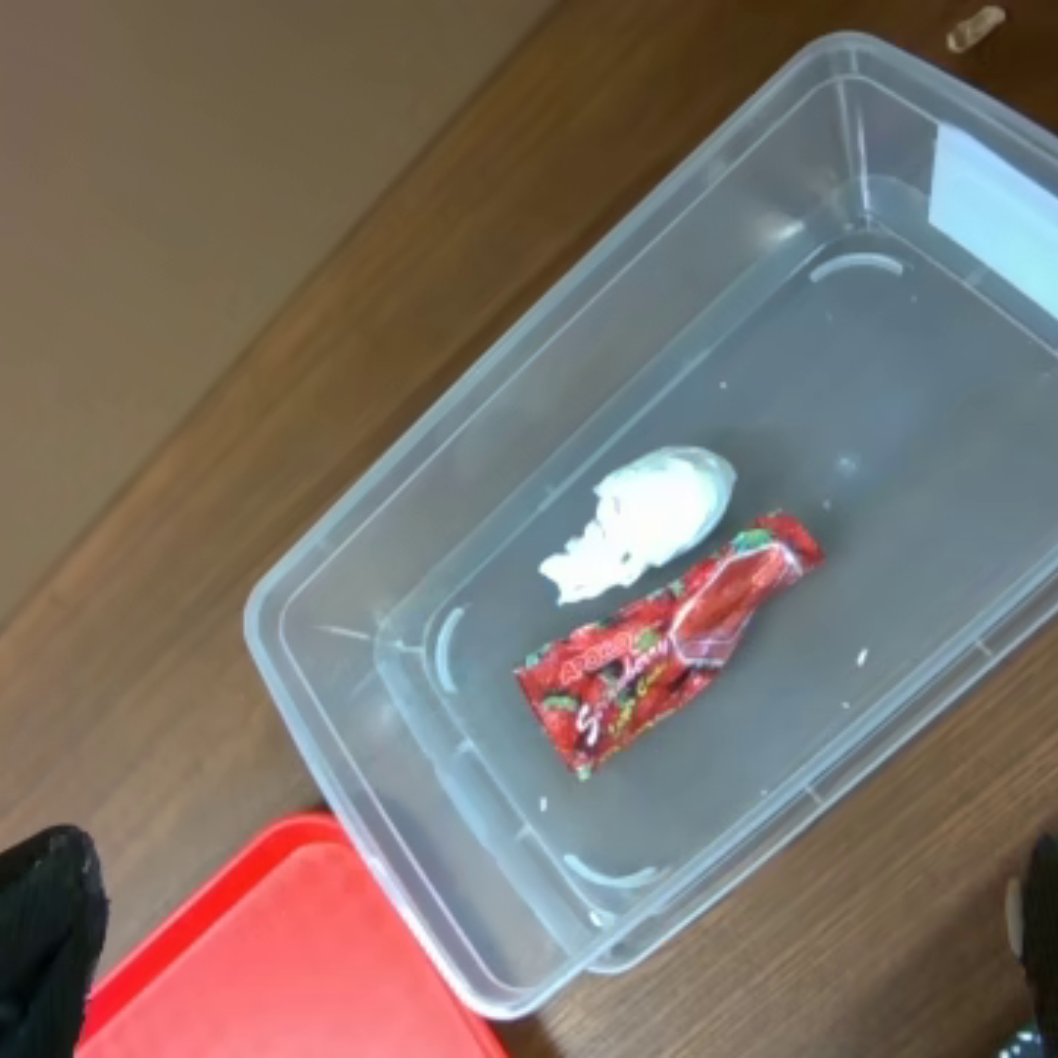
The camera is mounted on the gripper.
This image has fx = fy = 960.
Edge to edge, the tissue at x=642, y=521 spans 4.4 centimeters.
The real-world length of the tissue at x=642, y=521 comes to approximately 9.2 centimeters.
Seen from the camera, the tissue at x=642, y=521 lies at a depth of 39.2 centimeters.
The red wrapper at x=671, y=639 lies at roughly 39.0 centimeters from the camera.
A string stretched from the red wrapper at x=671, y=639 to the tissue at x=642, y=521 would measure 4.9 centimeters.
